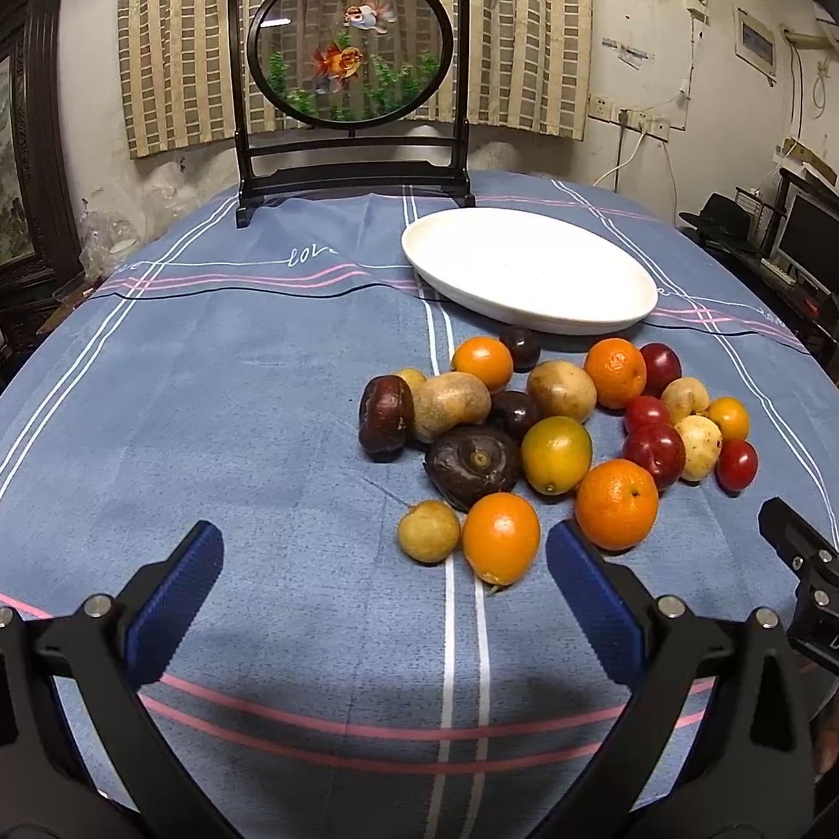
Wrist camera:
- true distance the tan fruit @ column 429, row 531 to the empty white oval plate @ column 532, row 268 (inches): 12.5
- depth at the round goldfish panel @ column 352, row 104 (inches): 18.3
- the tan fruit @ column 429, row 531 span across (inches): 1.1
